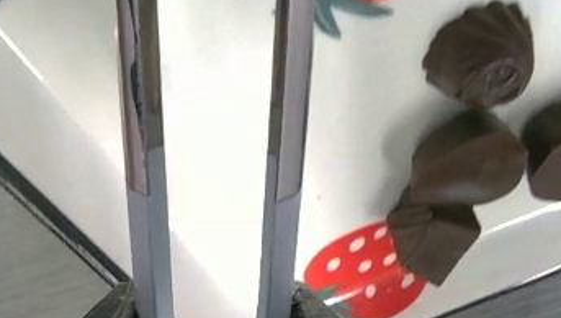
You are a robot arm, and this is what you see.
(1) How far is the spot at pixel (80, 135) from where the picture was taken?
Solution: I'd estimate 194mm.
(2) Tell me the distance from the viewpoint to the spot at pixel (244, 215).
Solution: Somewhere near 231mm.
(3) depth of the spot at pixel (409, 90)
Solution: It's about 210mm away.
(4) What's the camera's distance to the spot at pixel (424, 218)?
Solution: Depth: 223mm.
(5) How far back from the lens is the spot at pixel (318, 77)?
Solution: The camera is 200mm from the spot at pixel (318, 77).
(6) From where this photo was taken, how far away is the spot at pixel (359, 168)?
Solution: 227mm or so.
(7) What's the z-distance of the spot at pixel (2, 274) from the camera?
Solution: It's roughly 230mm from the lens.
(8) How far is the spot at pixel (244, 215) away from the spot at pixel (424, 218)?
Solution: It comes to 57mm.
